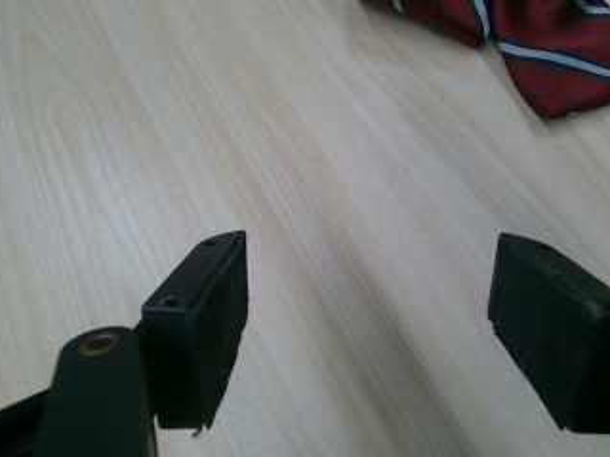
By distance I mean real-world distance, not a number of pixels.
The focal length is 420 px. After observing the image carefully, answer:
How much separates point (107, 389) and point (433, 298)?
12.0 cm

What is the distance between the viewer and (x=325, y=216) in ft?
0.548

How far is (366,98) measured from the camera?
18.0 cm

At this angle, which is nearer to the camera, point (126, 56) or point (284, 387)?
point (284, 387)

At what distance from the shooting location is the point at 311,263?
16.2 centimetres

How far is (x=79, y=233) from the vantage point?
17.9 cm

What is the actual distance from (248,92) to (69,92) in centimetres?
8.7

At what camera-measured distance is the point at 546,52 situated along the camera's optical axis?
16.6 centimetres

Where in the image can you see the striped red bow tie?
(546, 44)

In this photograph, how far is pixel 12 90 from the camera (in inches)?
8.13

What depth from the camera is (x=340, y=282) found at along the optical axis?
0.158m

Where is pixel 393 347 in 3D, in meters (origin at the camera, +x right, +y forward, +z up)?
(0.032, 0.148, -0.043)

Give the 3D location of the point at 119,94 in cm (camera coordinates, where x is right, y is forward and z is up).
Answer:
(-8.7, 19.8, 6.3)

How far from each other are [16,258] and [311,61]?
5.99 inches

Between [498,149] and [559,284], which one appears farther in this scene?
[498,149]

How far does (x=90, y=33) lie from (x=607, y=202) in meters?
0.248

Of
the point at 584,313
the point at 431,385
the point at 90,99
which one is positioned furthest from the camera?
the point at 90,99

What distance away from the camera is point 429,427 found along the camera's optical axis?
139 mm
